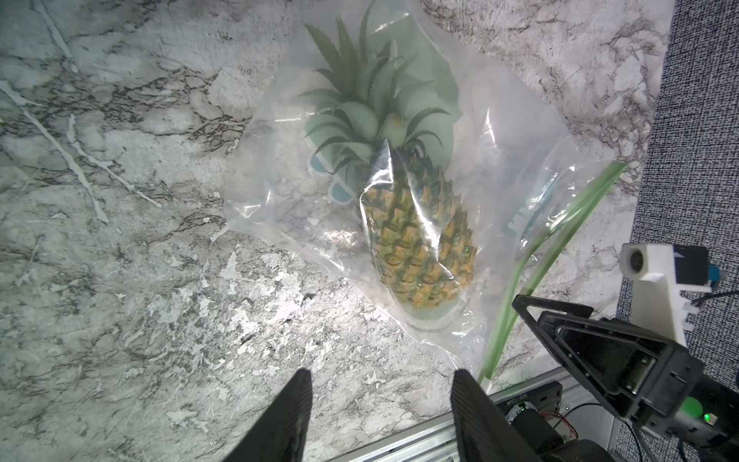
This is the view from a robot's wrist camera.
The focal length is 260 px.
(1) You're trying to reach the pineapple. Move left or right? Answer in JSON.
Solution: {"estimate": "right"}
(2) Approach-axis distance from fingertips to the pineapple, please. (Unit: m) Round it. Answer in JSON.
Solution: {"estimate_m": 0.13}
